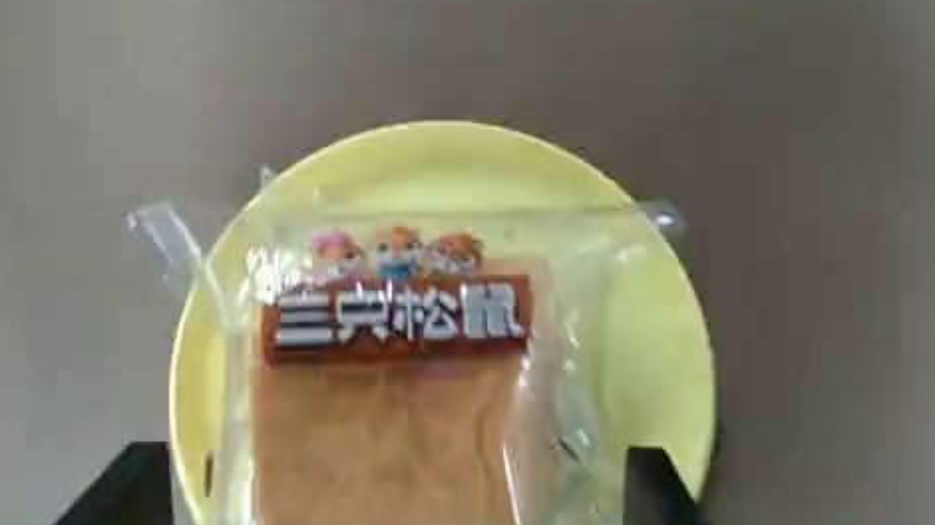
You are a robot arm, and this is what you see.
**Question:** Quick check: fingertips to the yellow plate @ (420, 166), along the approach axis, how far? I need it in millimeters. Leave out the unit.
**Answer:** 133

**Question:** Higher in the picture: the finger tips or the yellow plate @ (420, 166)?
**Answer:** the yellow plate @ (420, 166)

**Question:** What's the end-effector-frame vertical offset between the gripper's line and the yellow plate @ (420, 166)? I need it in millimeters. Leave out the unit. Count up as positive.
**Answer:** 49

